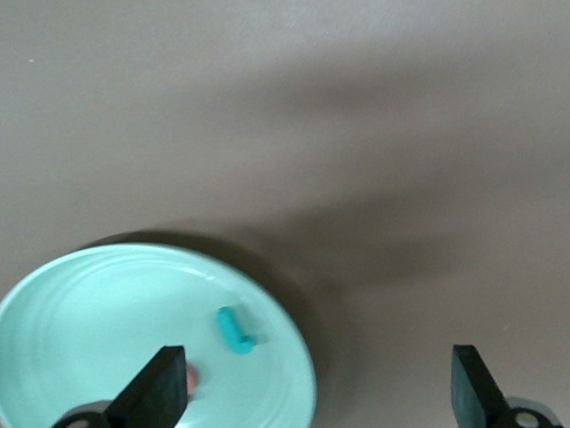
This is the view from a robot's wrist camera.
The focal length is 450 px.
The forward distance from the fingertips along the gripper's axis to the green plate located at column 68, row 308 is 0.111 m.
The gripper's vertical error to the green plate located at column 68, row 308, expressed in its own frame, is 0.024 m down.
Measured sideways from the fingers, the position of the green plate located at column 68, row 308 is 0.164 m left.
